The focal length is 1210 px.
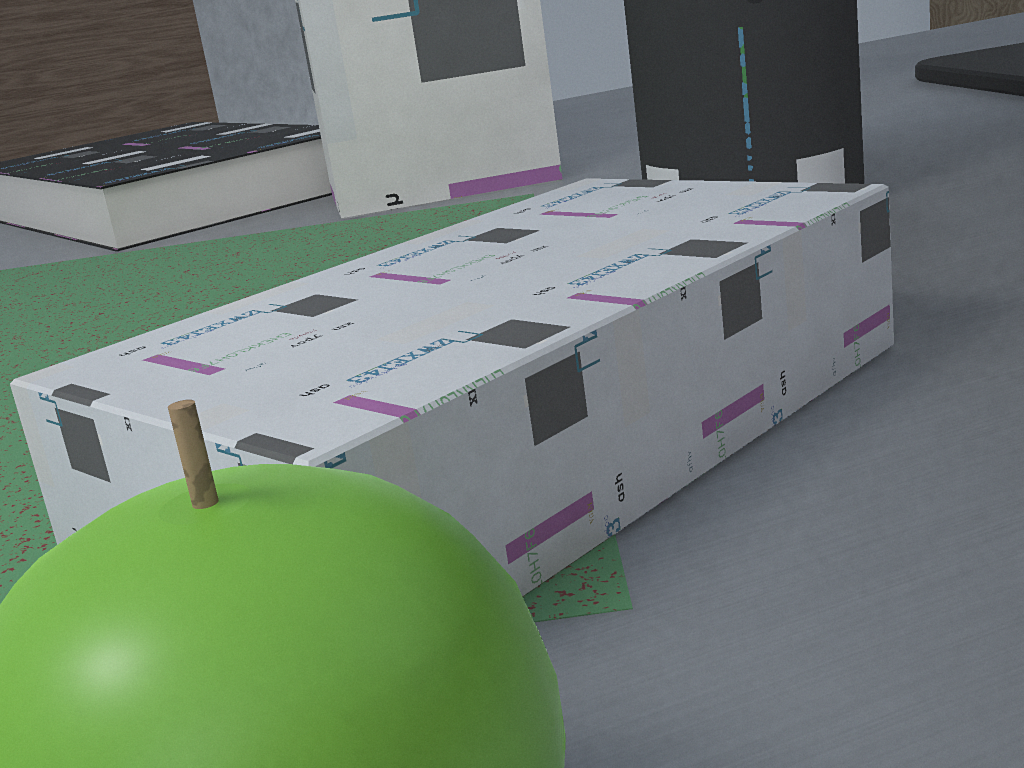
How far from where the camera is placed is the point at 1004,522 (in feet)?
0.673

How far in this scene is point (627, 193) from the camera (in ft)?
1.020

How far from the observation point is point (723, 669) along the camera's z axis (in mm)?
176

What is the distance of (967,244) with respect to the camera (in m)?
0.369

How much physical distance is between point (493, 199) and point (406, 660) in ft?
1.496

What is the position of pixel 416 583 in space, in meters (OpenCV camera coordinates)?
(-0.009, 0.018, 0.109)

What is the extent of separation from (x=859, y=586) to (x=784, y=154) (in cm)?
25.0

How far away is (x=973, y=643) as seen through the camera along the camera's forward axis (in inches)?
6.83

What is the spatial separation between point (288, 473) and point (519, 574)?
0.280 ft

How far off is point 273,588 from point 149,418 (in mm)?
99

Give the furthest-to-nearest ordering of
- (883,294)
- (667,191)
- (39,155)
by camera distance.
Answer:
1. (39,155)
2. (667,191)
3. (883,294)

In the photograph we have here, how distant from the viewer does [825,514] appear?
21.7 centimetres

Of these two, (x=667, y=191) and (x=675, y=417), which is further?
(x=667, y=191)

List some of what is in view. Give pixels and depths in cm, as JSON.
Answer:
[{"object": "book", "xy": [163, 182], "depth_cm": 56.5}]

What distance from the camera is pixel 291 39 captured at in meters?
5.516

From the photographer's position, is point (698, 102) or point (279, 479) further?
point (698, 102)

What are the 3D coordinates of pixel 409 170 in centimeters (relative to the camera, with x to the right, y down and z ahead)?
(-4.7, -9.8, 55.1)

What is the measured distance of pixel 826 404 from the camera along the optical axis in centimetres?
26.5
